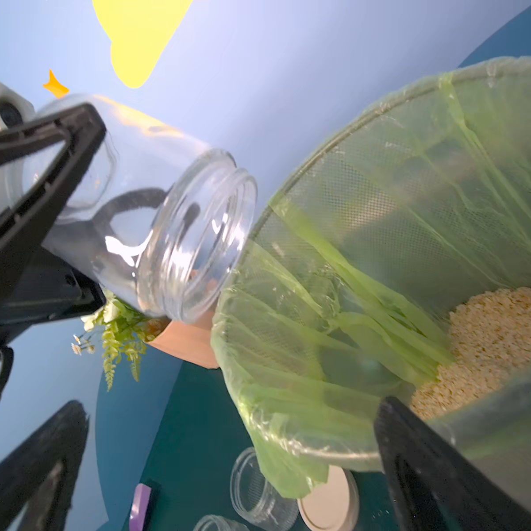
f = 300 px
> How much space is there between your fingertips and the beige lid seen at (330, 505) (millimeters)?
382
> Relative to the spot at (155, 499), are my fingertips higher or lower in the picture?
higher
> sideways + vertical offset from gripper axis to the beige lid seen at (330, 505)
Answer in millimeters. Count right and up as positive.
[129, -335]
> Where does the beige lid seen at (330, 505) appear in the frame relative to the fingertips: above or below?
below
